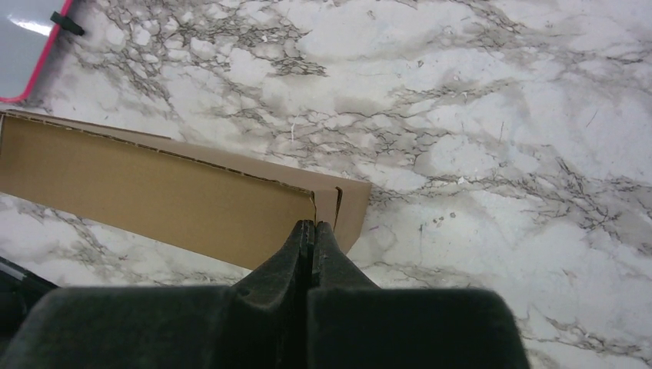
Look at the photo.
Query: lateral offset of the cardboard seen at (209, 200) from the gripper fingers?
A) 6.7 centimeters to the right B) 6.7 centimeters to the left
Result: B
Query: Going 2 centimeters along the direction the fingers point: short of the cardboard still?
A) Yes B) No
Result: A
